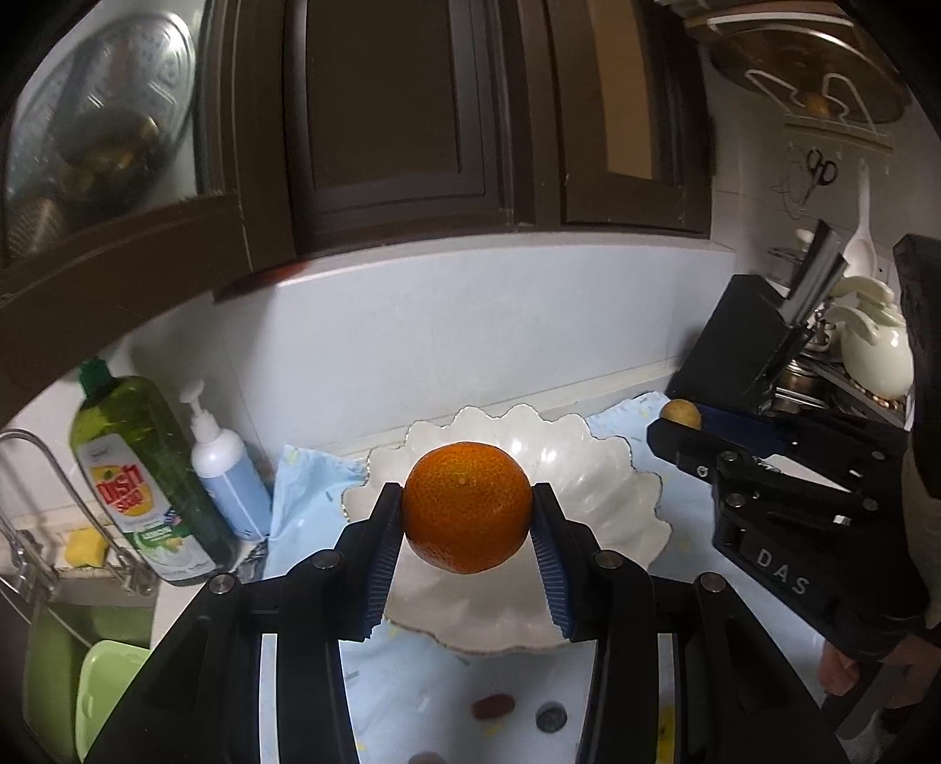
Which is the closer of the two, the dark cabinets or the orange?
the orange
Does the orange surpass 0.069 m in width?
no
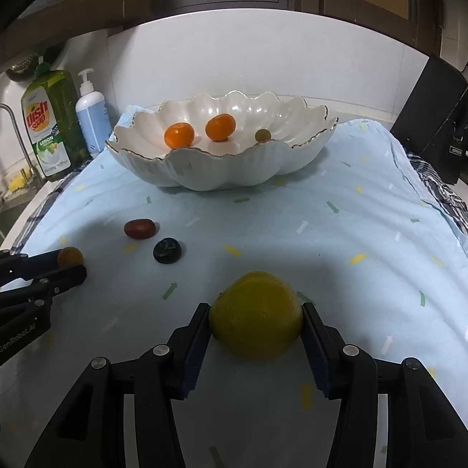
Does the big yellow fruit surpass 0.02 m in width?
yes
